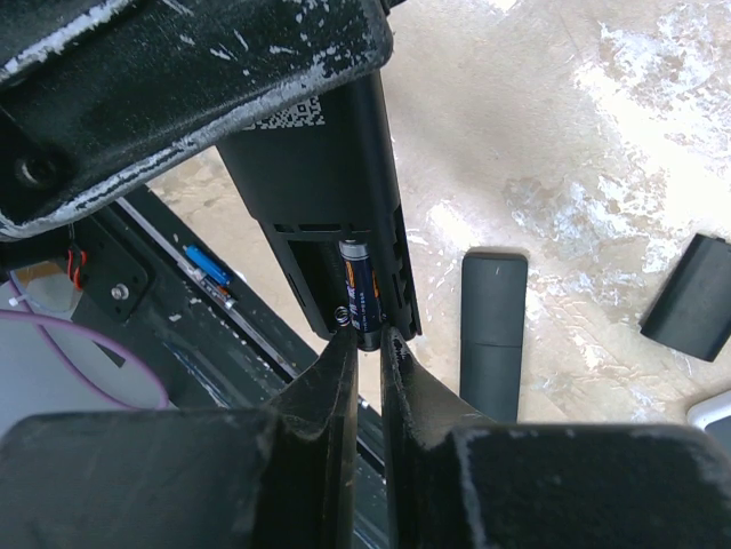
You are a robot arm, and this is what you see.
closest to lens, the surface at <436, 305> or the surface at <221, 317>	The surface at <436, 305>.
Euclidean distance the surface at <308, 122> to the surface at <436, 305>	9 inches.
the surface at <62, 125> range from camera	3 inches.
depth of the surface at <540, 81>	9 inches.
deeper of the surface at <264, 95> and the surface at <347, 175>	The surface at <347, 175>.
sensor-to-surface at <308, 122> distance	4 inches.
the surface at <264, 95> / the surface at <540, 81> distance	8 inches.
